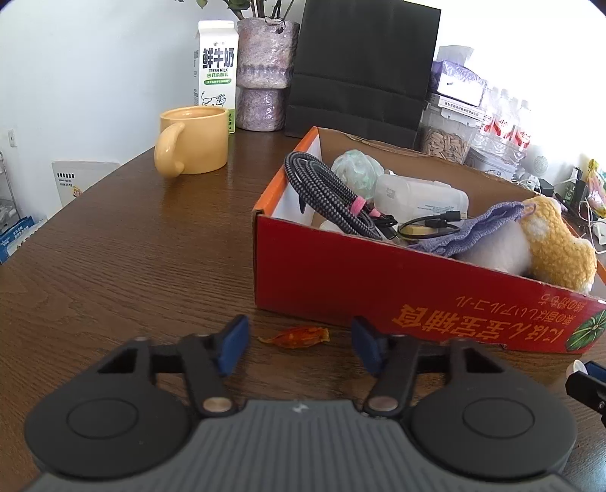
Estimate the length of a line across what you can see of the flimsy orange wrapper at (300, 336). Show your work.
Real size ~ 4.2 cm
Edges: (258, 340), (329, 334)
Size in pixels = sqrt((329 - 258)**2 + (340 - 334)**2) = 71 px
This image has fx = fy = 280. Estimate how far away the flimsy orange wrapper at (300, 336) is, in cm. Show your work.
Depth = focal length * real size / size in pixels = 280 * 4.2 / 71 = 16.6 cm
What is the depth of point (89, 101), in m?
0.611
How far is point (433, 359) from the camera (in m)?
0.084
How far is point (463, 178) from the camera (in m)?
0.311
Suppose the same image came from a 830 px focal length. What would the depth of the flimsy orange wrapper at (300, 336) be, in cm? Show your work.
Depth = focal length * real size / size in pixels = 830 * 4.2 / 71 = 49.1 cm
